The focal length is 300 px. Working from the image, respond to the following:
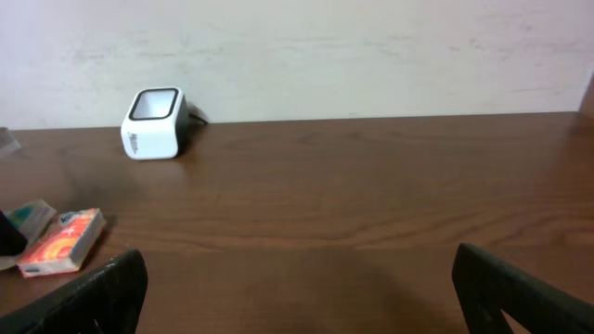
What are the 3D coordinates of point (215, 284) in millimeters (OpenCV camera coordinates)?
(-75, 113, 286)

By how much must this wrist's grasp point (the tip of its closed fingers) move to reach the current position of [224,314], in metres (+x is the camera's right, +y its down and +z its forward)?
(-0.060, 0.093, 0.164)

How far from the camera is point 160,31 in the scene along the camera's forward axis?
534 mm

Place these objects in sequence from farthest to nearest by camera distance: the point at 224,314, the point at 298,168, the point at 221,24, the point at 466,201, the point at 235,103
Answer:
the point at 235,103
the point at 221,24
the point at 298,168
the point at 466,201
the point at 224,314

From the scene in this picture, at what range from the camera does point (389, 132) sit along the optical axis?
549 mm

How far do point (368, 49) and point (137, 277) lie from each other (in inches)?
21.57

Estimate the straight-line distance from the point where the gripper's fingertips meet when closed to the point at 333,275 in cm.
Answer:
21.0

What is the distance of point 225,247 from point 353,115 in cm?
39.3

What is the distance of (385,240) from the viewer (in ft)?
1.062

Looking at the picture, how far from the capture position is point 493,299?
0.256ft

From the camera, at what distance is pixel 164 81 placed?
58.0 centimetres

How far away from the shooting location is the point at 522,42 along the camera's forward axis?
0.534 m

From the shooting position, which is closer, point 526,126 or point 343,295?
point 343,295

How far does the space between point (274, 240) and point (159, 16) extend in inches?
17.59

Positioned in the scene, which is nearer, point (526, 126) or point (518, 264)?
point (518, 264)

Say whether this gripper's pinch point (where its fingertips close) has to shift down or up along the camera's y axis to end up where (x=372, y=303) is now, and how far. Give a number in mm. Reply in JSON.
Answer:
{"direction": "down", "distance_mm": 85}

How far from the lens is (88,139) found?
1.912 ft

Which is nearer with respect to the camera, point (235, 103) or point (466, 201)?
point (466, 201)

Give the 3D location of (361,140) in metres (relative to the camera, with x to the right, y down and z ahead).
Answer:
(0.117, -0.044, 0.525)

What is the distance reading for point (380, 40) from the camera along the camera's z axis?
1.759 ft

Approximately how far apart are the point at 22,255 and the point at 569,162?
69.1cm

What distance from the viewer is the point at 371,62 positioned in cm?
55.7

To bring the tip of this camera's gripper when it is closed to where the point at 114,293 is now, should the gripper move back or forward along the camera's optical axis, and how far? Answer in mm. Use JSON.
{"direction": "back", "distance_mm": 19}

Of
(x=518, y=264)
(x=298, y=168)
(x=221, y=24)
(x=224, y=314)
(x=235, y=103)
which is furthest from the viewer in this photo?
(x=235, y=103)

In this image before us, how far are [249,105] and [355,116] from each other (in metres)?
0.216

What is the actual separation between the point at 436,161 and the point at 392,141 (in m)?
0.086

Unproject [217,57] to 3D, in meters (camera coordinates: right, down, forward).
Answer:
(-0.142, -0.201, 0.555)
